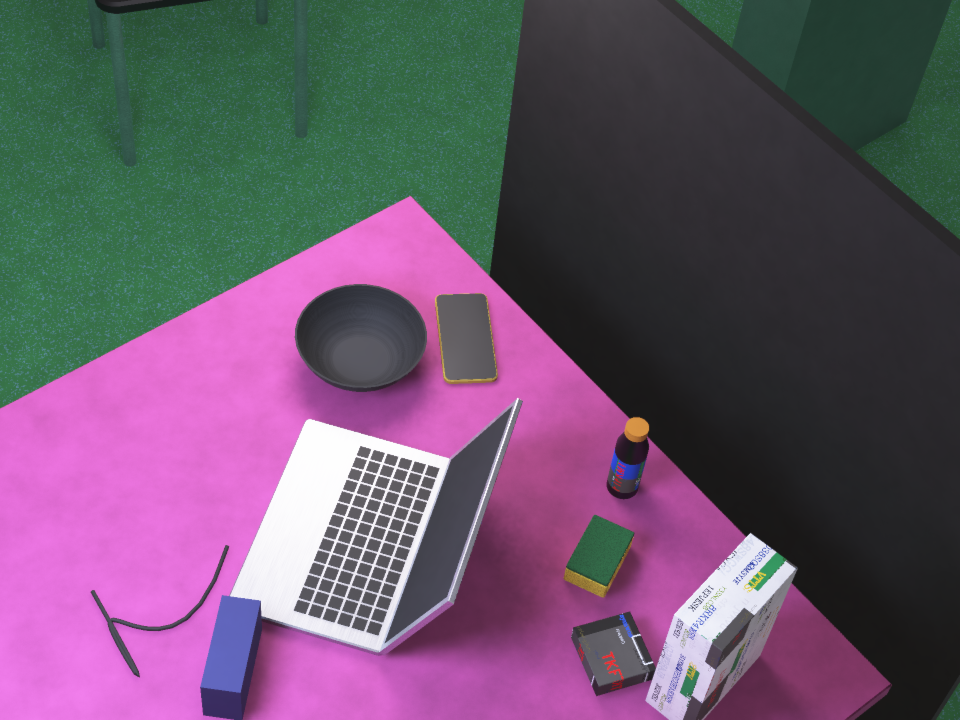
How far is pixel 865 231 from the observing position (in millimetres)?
2142

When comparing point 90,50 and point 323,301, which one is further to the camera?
point 90,50

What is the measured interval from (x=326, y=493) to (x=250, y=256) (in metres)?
1.456

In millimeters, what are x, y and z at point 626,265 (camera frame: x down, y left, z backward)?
(-141, -219, -2620)

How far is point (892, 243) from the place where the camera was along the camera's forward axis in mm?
2112

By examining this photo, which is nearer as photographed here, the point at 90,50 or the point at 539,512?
the point at 539,512

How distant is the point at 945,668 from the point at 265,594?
0.958m

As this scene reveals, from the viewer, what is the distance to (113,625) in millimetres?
2158

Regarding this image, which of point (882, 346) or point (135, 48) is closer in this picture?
point (882, 346)

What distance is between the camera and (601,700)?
7.066ft

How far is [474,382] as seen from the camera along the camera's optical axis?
2.432m

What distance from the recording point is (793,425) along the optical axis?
2.463m

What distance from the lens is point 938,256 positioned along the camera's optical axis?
80.98 inches

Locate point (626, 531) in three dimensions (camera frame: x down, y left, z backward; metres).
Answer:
(0.221, -0.189, -2.264)

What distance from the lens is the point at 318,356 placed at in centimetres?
242.6

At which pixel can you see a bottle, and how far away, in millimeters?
[629, 459], 2263 millimeters

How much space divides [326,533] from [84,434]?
1.181 feet

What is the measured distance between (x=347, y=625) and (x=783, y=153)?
0.802m

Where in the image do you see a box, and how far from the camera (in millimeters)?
(720, 631), 1978 millimeters
